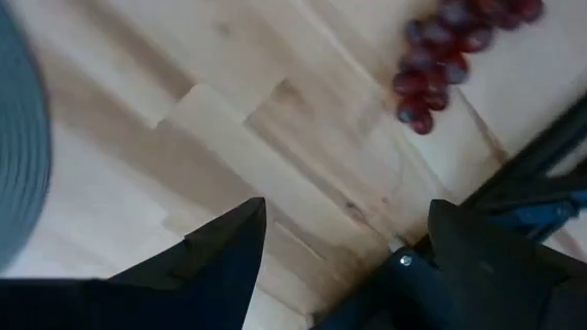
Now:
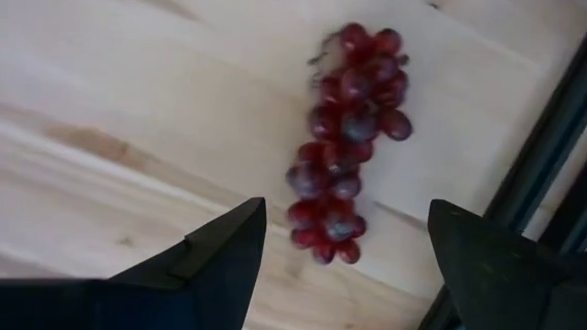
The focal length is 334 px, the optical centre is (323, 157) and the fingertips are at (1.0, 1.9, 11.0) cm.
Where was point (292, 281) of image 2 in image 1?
[359, 137]
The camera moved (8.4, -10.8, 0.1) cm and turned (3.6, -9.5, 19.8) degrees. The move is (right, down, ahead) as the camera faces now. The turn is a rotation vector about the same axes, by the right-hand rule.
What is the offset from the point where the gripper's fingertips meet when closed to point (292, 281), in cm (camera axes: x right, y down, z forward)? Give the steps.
Same point in image 1: (359, 137)
Lens distortion: small
With the camera's turn undone = (359, 137) rotated by (-3.6, 9.5, -19.8) degrees = (410, 136)
Disparity in y = 136 - 281 = -145 px
Pixels from centre = 136 - 157 = -21 px
Depth = (focal length * move down - pixels from centre * move ahead) / disparity = (334 * (-10.8) - (-21) * 0.1) / (-145) = (-3607.2 - (-2.1)) / (-145) = -3605.1 / (-145) = 24.9 cm
Right of the camera = (x - centre x) * depth / focal length = (292 - 323) * 24.9 / 334 = -2.3 cm
Down from the camera = (y - centre y) * depth / focal length = (281 - 157) * 24.9 / 334 = 9.2 cm
From the fingertips = (right, down, depth) - fingertips = (-2.3, 9.2, 24.9) - (1.0, 1.9, 11.0) = (-3.3, 7.3, 13.9) cm
Between the fingers? no
